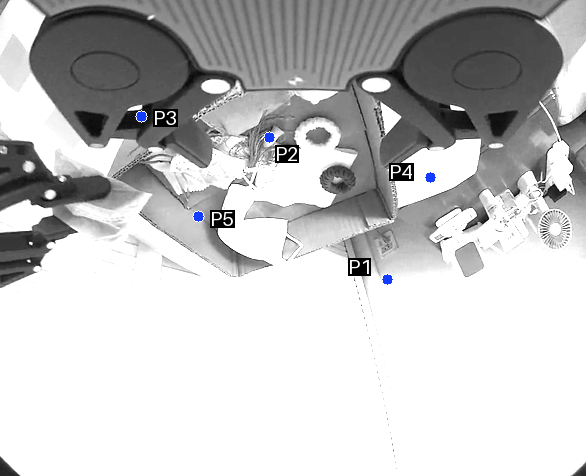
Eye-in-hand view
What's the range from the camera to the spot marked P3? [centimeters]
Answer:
Roughly 7.8 cm.
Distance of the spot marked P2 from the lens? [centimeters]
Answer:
Roughly 26.5 cm.
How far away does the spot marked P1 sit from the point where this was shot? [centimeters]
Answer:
Roughly 97.5 cm.
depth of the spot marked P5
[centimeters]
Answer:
Roughly 36.0 cm.
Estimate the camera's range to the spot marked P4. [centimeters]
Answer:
Roughly 39.0 cm.
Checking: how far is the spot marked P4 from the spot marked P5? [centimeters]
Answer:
Roughly 35.4 cm.
